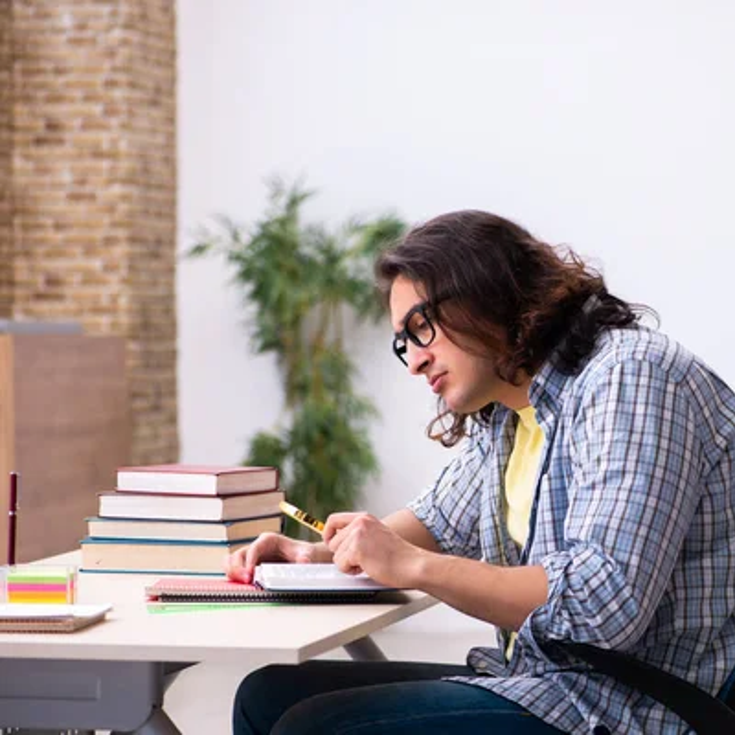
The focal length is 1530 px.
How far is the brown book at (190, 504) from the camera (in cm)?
265.4
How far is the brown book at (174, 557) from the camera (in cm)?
264.1
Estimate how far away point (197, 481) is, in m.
2.66
